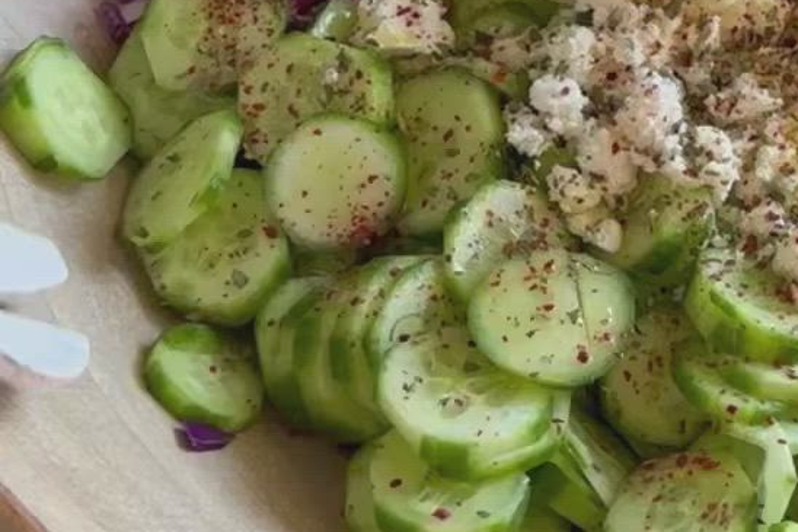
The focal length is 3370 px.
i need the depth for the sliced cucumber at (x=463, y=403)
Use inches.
24.5 inches
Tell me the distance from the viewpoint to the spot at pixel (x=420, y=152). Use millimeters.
685 millimeters
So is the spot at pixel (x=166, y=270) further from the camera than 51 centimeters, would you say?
Yes
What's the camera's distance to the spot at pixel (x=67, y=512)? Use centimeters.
57.8 centimeters
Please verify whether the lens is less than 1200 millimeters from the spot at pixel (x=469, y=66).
Yes
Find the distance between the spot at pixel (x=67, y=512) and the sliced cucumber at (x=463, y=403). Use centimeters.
7.9 centimeters
